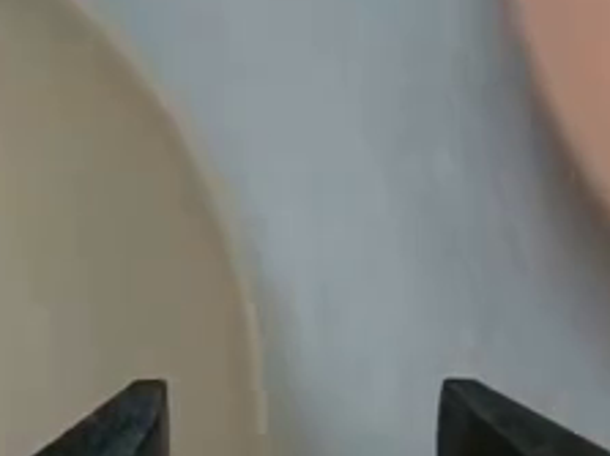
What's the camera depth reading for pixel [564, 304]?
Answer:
Looks like 17.4 cm.
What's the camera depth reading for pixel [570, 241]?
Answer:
Looks like 17.7 cm.
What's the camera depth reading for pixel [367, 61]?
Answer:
Looks like 18.7 cm.
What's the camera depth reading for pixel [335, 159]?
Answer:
Looks like 18.1 cm.
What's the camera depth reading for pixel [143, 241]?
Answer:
Looks like 17.5 cm.
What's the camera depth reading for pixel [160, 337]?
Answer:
Looks like 17.0 cm.
